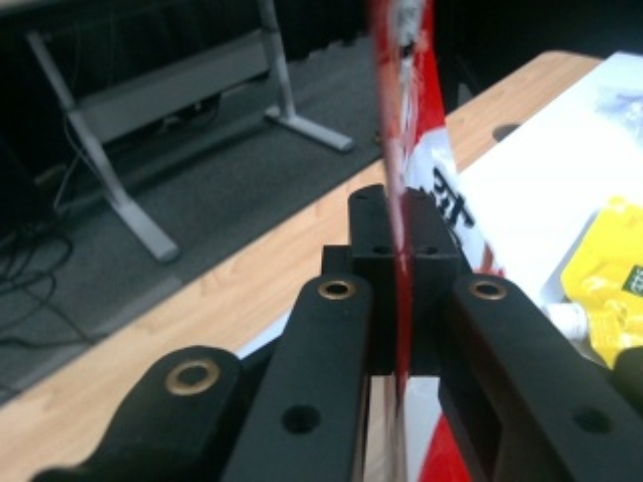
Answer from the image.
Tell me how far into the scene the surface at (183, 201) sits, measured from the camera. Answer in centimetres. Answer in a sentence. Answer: In this image, the depth of the surface at (183, 201) is roughly 158.4 cm.
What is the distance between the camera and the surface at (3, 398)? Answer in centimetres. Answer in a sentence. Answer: From the viewpoint of this photo, the surface at (3, 398) is 109.3 cm away.
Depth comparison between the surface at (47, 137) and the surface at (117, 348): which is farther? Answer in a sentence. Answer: Seen from the camera, of the surface at (47, 137) and the surface at (117, 348) the further one is the surface at (47, 137).
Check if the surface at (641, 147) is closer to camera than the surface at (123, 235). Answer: Yes.
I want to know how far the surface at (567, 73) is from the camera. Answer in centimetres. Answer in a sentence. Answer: Along the camera's viewing axis, the surface at (567, 73) is 54.2 cm out.
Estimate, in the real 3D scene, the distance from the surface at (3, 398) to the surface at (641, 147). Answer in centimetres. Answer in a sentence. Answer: The direct distance between the surface at (3, 398) and the surface at (641, 147) works out to 134.7 cm.
